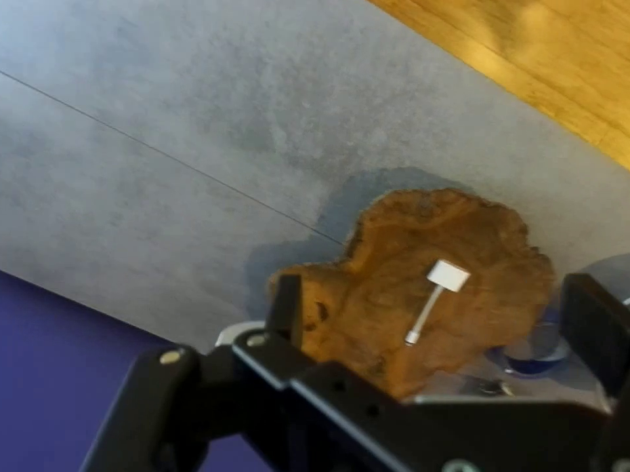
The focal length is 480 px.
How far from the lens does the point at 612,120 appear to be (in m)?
1.27

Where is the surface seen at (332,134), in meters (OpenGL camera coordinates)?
(0.018, 0.101, -0.480)

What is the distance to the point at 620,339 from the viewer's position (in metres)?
0.12

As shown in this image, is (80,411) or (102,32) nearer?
(102,32)

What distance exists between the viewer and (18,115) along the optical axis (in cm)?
48.9

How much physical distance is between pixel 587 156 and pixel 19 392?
24.79 inches

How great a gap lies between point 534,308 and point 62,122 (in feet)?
1.72

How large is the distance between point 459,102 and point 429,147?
0.05 m

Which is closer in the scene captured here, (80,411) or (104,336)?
(80,411)

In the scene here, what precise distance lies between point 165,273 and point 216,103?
0.21 meters

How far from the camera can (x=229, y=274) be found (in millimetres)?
556

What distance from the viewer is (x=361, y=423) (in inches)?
3.21

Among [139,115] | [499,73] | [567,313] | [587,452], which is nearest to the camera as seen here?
[587,452]

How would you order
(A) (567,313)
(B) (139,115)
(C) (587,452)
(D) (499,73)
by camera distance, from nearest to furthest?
(C) (587,452) < (A) (567,313) < (B) (139,115) < (D) (499,73)

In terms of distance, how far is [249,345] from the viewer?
0.11 metres

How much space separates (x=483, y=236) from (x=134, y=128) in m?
0.37

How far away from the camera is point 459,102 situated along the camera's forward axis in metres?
0.46

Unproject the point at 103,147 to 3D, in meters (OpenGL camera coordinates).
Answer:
(-0.212, 0.089, -0.499)

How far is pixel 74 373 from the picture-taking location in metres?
0.55

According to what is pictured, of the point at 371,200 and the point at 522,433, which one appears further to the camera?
the point at 371,200

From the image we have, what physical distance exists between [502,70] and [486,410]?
4.469 feet

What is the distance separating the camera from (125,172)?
0.51 meters

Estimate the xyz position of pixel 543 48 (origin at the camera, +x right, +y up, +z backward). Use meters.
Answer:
(0.594, 0.490, -1.226)
